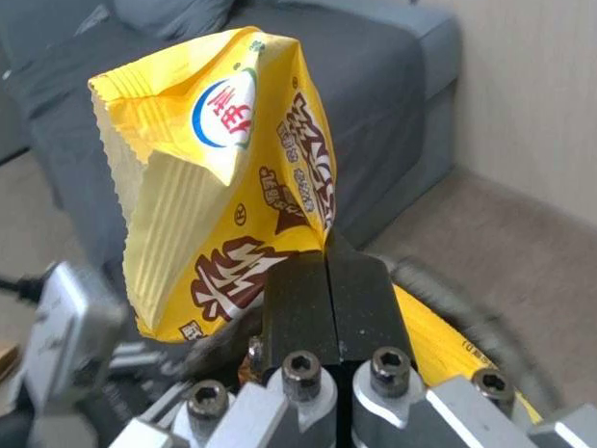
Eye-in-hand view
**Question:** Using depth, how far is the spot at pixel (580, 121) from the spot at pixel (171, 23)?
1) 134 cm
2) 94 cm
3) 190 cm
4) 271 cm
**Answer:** 2

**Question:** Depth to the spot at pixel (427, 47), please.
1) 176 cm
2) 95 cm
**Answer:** 2

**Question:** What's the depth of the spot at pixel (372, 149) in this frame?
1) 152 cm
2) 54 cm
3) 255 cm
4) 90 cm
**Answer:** 4

